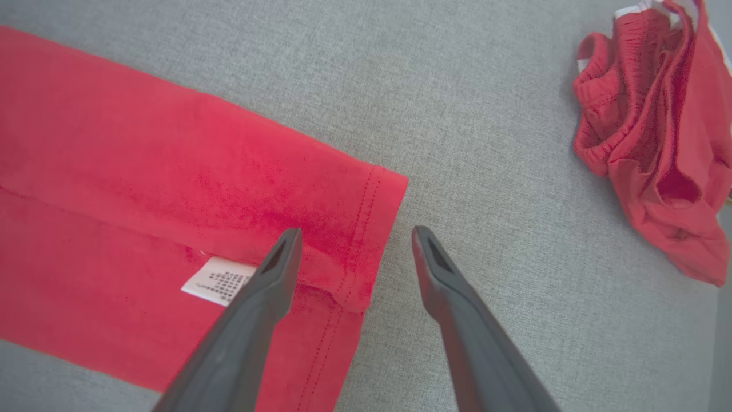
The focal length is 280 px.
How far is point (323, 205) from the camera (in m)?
0.146
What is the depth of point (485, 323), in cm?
6.9
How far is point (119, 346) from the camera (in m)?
0.138
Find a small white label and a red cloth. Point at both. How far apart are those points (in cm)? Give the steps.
Small white label: pixel (217, 282), depth ≈ 12.1 cm
Red cloth: pixel (153, 176), depth ≈ 14.5 cm
Gap across the image ≈ 6.9 cm
Depth gap = 14.5 − 12.1 = 2.4 cm
Distance = √(gap across the image² + depth gap²) = √(6.9² + 2.4²) = 7.3 cm
